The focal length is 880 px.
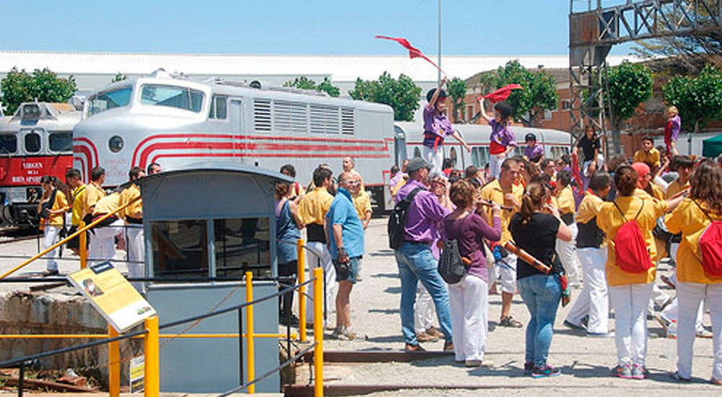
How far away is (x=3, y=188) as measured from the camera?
2489 centimetres

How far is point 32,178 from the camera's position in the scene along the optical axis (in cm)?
2530

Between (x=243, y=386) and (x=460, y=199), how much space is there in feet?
10.4

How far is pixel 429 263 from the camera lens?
9086 millimetres

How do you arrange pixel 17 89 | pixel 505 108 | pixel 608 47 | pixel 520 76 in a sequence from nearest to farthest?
pixel 505 108 → pixel 608 47 → pixel 17 89 → pixel 520 76

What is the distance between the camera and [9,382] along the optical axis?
42.9 ft

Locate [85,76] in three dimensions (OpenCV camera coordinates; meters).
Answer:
(-23.29, -10.29, 74.12)

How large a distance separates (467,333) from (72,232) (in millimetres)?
8068

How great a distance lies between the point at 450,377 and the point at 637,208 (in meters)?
2.35

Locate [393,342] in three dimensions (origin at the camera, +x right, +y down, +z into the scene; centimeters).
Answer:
(38, 165, 1007)

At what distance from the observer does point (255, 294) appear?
8938 millimetres

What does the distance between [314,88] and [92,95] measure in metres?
50.2

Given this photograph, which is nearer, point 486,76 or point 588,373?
point 588,373

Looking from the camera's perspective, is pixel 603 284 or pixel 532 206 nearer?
pixel 532 206

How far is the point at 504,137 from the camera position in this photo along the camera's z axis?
14547 mm

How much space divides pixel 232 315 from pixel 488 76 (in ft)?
215

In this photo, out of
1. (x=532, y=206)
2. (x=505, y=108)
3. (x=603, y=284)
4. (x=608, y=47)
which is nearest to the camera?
(x=532, y=206)

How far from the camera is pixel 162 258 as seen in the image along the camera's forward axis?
949 centimetres

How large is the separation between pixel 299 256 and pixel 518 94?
2206 inches

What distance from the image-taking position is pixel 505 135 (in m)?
14.6

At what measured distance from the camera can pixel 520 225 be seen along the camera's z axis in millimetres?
8133

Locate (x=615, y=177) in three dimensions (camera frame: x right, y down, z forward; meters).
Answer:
(2.35, -0.20, 8.11)
